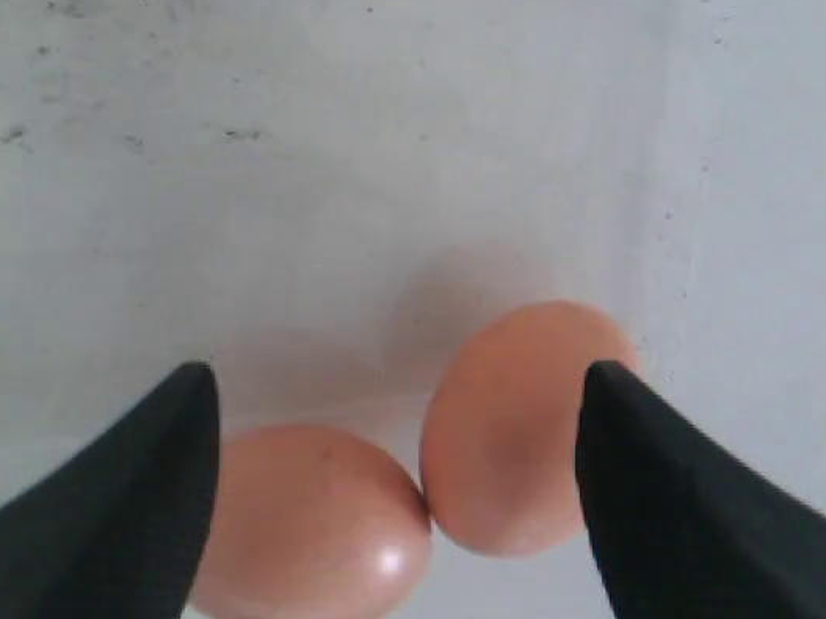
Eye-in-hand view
How big is the gap between the gripper tips and the brown egg @ (x=499, y=439)? I need it in centimeters. Return JSON. -> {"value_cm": 2.5}
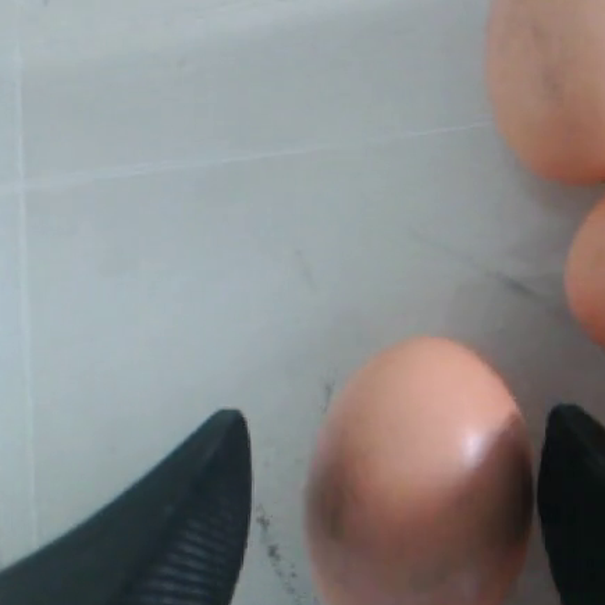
How big is the gap between the gripper tips and the brown egg @ (x=420, y=518)? I need it in centimeters. Return JSON. -> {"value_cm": 1.4}
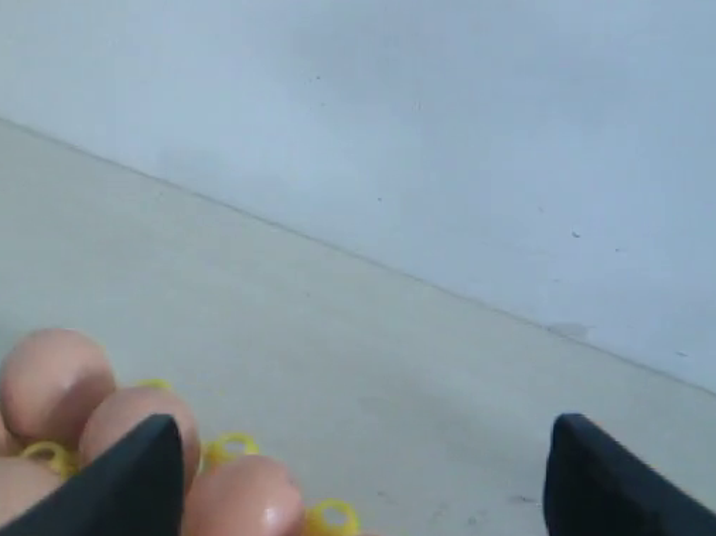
How big is the gap between the gripper tips and the gripped brown egg @ (x=128, y=408)? I need it in centimeters. Return JSON. -> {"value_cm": 16.8}
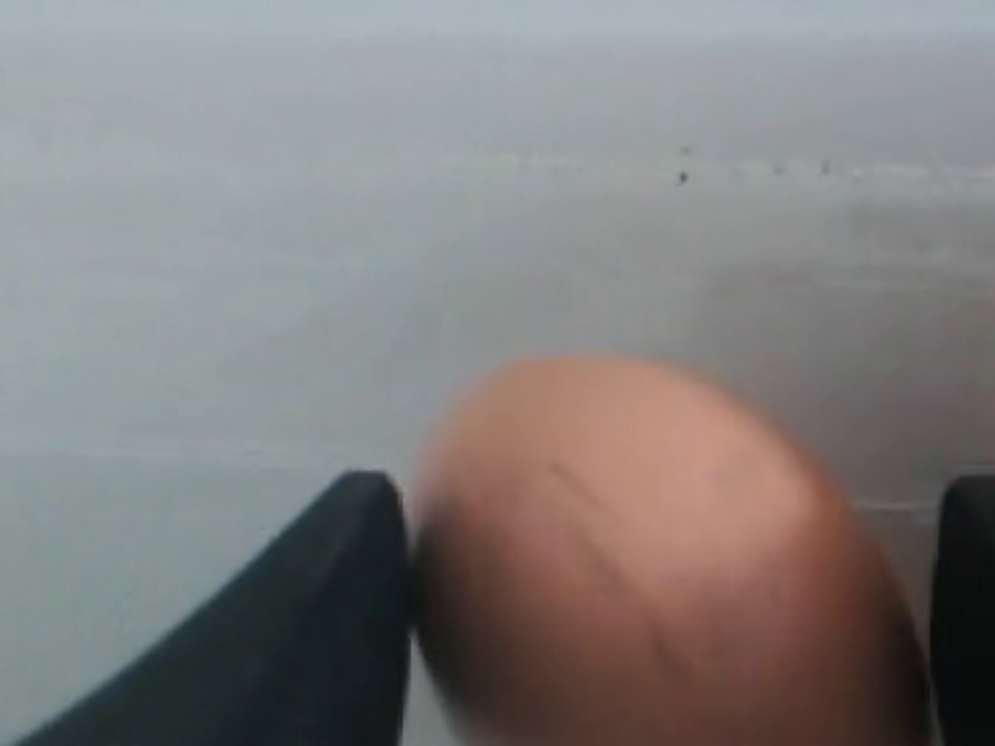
How big is the gap between the gripper tips and the brown egg @ (x=671, y=641)? I need it in centimeters. Return JSON. -> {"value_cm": 1.7}
